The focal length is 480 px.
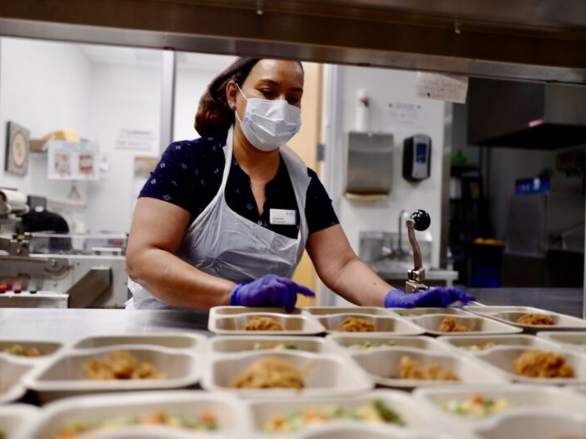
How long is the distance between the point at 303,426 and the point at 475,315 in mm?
921

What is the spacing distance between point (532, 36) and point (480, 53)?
167 millimetres

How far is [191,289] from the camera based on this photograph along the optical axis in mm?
1465

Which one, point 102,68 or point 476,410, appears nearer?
point 476,410

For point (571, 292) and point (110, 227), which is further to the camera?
point (110, 227)

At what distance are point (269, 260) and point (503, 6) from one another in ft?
3.59

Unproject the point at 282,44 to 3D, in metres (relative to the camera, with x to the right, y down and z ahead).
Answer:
(-0.03, -0.44, 1.21)

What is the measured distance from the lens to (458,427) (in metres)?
0.64

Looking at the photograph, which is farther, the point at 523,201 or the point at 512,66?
the point at 523,201

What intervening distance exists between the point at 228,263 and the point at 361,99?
2.33m

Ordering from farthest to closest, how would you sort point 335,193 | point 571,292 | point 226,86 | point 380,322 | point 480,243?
1. point 480,243
2. point 335,193
3. point 571,292
4. point 226,86
5. point 380,322

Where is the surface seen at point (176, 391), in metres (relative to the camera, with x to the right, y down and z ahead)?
(-0.18, 0.27, 0.76)

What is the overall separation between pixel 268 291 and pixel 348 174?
7.81 ft

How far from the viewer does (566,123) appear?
430cm

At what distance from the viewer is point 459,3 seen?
3.85 feet

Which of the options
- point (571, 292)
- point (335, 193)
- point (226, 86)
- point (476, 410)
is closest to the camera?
point (476, 410)

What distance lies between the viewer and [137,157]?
18.6ft

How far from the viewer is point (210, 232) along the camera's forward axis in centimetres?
173

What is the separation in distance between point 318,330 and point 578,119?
4166 mm

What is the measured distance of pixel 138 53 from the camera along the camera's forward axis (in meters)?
5.37

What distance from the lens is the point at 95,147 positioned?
444 centimetres

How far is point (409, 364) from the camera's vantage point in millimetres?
964

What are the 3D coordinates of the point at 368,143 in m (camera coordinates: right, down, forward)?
(0.57, -0.58, 3.64)
